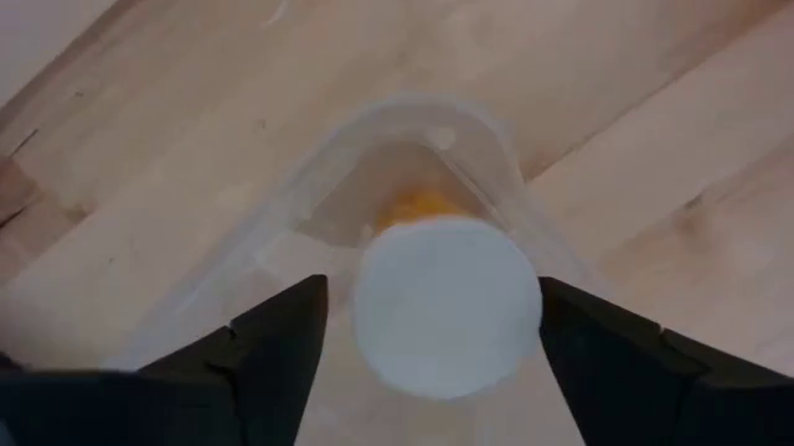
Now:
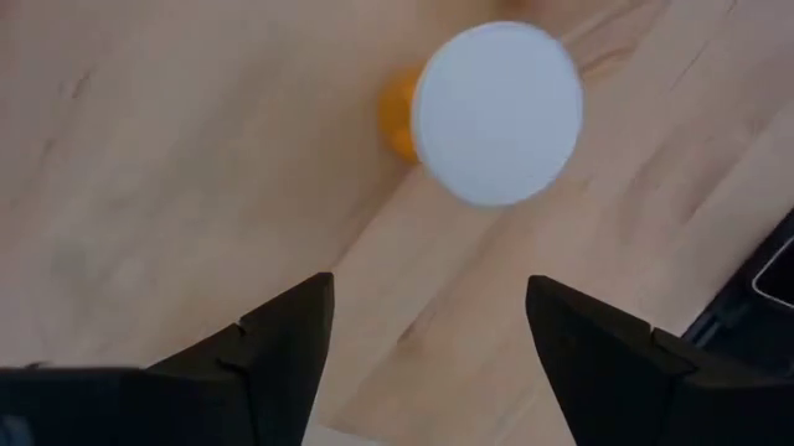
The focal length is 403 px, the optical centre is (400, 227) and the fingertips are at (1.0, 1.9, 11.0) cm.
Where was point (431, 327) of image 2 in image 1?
[718, 208]
